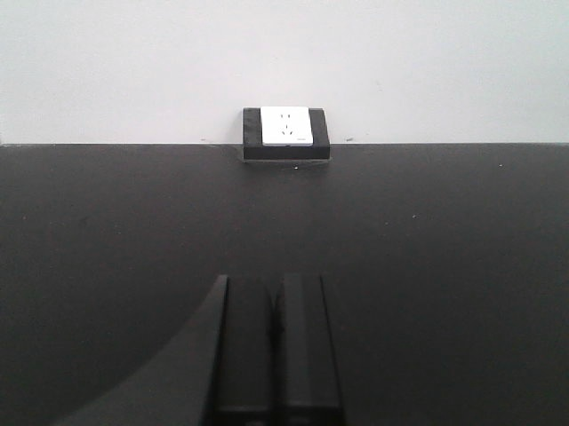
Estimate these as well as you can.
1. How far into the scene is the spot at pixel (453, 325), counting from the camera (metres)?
0.375
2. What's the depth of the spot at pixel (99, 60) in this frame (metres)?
0.739
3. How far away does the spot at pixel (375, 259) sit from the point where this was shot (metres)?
0.466
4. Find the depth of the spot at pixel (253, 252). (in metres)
0.473
